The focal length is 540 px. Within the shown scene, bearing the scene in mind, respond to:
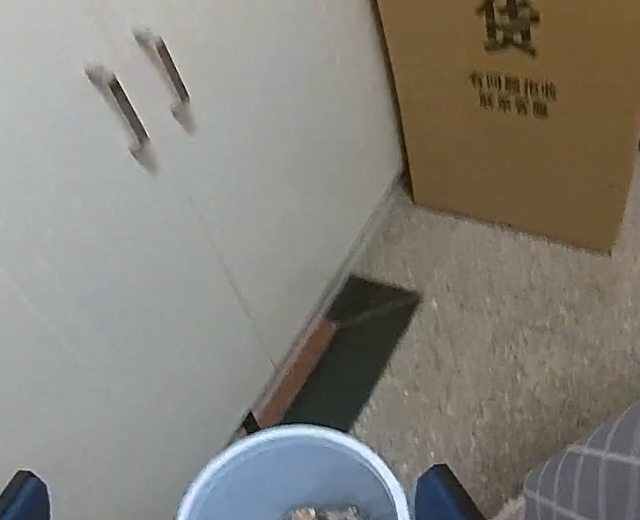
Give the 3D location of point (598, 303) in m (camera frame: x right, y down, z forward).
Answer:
(0.511, 0.063, 0.898)

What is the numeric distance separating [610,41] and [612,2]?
6.5 centimetres

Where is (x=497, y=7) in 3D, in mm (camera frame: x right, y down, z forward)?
(284, -392, 745)

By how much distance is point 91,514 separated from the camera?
1.829 ft

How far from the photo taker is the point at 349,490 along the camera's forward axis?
0.619 meters

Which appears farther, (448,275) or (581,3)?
(448,275)

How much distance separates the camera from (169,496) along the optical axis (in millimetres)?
688

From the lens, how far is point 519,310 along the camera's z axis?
3.037 feet

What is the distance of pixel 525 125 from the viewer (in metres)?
0.878

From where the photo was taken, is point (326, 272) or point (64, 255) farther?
point (326, 272)

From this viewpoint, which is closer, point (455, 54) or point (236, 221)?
point (236, 221)

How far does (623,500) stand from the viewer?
0.681 ft

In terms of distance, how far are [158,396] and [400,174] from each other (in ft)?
2.438

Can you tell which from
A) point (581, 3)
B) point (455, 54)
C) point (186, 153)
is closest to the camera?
point (186, 153)

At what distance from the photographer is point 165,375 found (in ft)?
2.070

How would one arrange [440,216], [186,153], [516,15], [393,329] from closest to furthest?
[186,153] → [516,15] → [393,329] → [440,216]

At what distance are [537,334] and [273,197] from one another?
50.7cm

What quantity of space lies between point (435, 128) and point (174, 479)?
0.750m

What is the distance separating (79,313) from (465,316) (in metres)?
0.666

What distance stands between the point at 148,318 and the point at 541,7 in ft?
2.321

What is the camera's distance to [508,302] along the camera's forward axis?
94.1cm

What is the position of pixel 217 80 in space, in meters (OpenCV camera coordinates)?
(-0.113, -0.211, 0.600)

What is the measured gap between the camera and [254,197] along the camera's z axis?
71.2 centimetres
